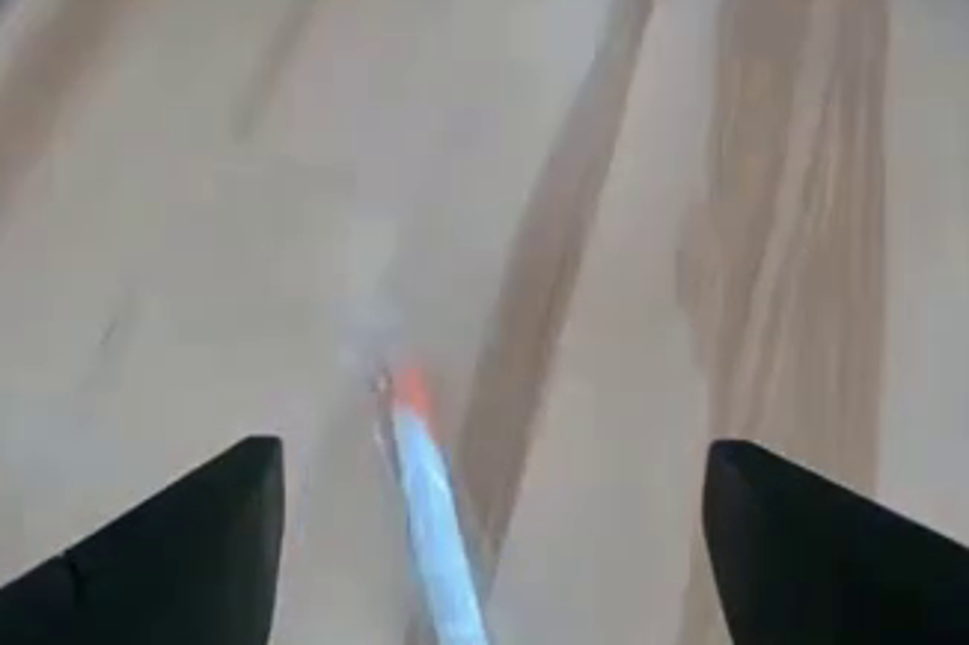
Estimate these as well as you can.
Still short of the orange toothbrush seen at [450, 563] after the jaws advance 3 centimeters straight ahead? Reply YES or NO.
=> YES
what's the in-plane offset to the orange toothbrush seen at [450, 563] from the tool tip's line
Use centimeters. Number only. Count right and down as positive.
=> [-0.2, 5.9]
